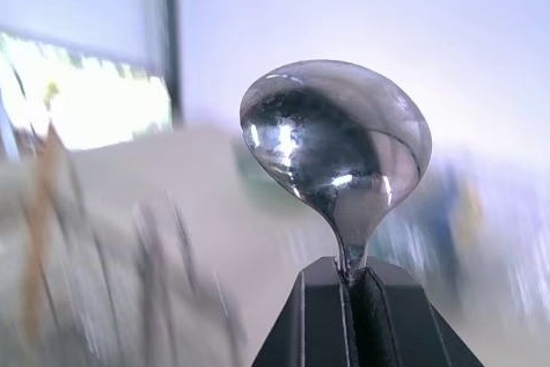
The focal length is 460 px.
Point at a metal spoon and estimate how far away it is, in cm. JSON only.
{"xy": [337, 154], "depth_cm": 10.2}
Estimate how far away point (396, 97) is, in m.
0.110
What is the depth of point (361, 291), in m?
0.085
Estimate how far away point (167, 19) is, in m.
0.857
